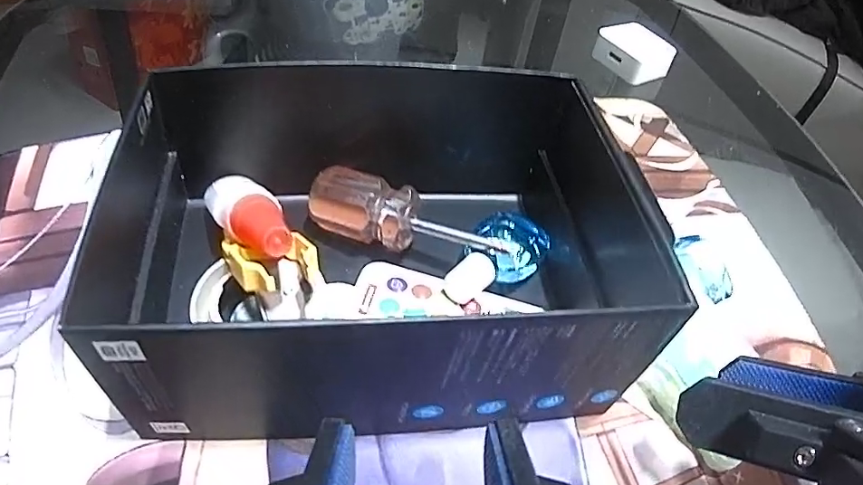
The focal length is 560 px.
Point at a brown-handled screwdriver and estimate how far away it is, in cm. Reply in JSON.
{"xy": [366, 211], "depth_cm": 21.3}
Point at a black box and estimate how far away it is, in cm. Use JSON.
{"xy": [370, 387], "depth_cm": 15.7}
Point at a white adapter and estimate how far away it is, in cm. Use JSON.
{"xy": [633, 52], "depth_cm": 35.3}
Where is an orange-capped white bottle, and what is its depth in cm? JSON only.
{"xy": [248, 215], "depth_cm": 17.5}
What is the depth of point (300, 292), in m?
0.191
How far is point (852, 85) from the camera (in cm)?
76.9
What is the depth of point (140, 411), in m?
0.154
